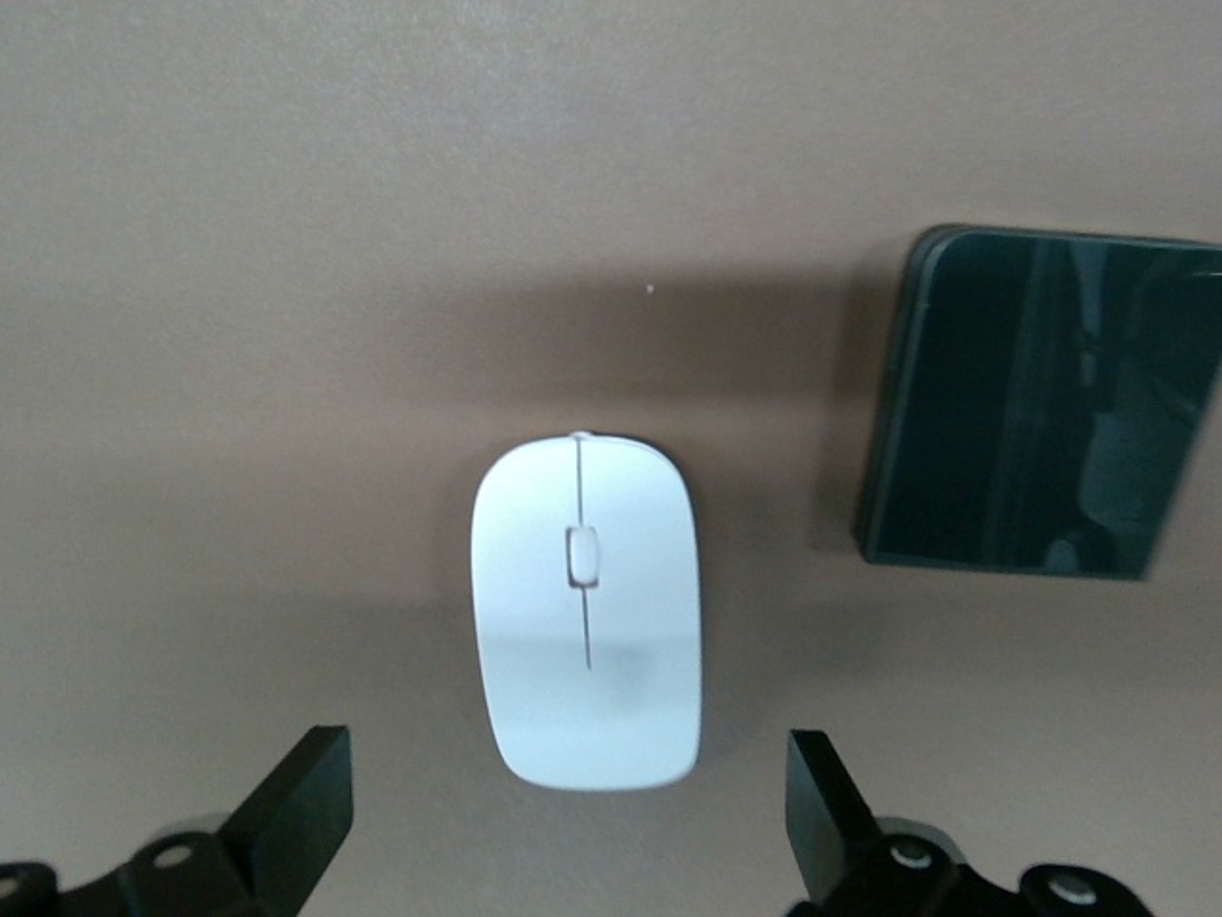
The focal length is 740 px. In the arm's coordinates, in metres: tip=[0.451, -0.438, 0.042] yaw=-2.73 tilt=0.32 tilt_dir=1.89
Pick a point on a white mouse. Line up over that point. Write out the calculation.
White mouse: at (585, 612)
Going straight down, the gripper lands at: (582, 642)
Error right in the image ~ 0.001 m
Error up in the image ~ 0.009 m
Image right, in the arm's axes = (cos(yaw), sin(yaw)) = (cos(-2.73), sin(-2.73)) = (-0.916, -0.400)
Image up, in the arm's axes = (-sin(yaw), cos(yaw)) = (0.400, -0.916)
Move = error right * image right + error up * image up = 0.001 * (-0.916, -0.400) + 0.009 * (0.400, -0.916) = (0.003, -0.009) m
Target = tip + move = (0.451, -0.438) + (0.003, -0.009) = (0.454, -0.447) m
Length of the move = sqrt(0.003**2 + (-0.009)**2) = 0.009 m
Lined up before the move (within 0.02 m)? 0.009 < 0.02, so yes
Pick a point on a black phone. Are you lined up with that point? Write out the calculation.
Black phone: at (1039, 402)
Going straight down, the gripper lands at: (582, 642)
Error right in the image ~ 0.109 m
Error up in the image ~ 0.066 m
Image right, in the arm's axes = (cos(yaw), sin(yaw)) = (cos(-2.73), sin(-2.73)) = (-0.916, -0.400)
Image up, in the arm's axes = (-sin(yaw), cos(yaw)) = (0.400, -0.916)
Move = error right * image right + error up * image up = 0.109 * (-0.916, -0.400) + 0.066 * (0.400, -0.916) = (-0.073, -0.104) m
Target = tip + move = (0.451, -0.438) + (-0.073, -0.104) = (0.378, -0.542) m
Length of the move = sqrt((-0.073)**2 + (-0.104)**2) = 0.127 m
Lined up (within 0.02 m)? 0.127 >= 0.02, so no
